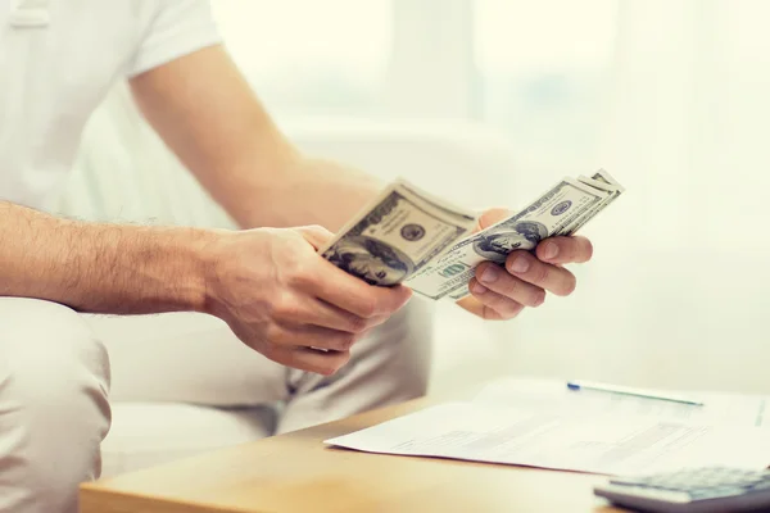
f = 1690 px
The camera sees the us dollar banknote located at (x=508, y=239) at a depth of 110 centimetres.
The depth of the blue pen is 122 centimetres.
